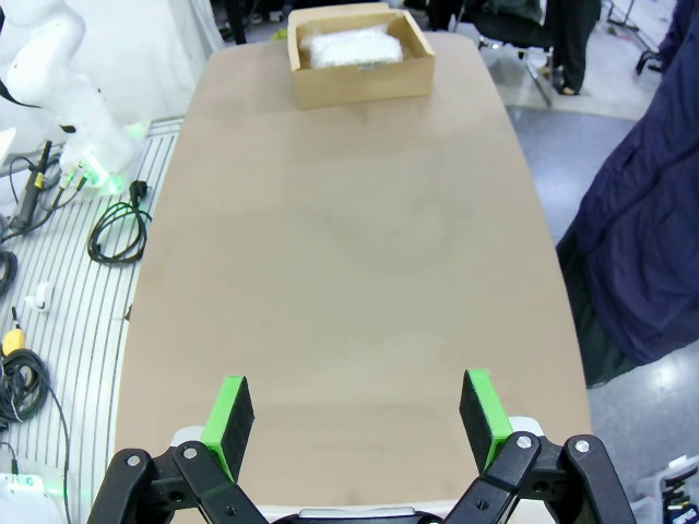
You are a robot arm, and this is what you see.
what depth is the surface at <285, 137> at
Roughly 635 mm from the viewpoint.
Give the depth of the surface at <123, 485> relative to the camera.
75 mm or so.
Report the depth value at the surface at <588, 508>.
I'd estimate 69 mm.
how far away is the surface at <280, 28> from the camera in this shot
2343 mm from the camera.
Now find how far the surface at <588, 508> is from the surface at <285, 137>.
Straight line: 651 mm.
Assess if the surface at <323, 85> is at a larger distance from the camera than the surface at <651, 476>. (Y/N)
N.
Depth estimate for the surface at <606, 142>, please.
Roughly 1838 mm from the viewpoint.
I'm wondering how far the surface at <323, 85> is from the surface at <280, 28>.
Roughly 2218 mm in a straight line.
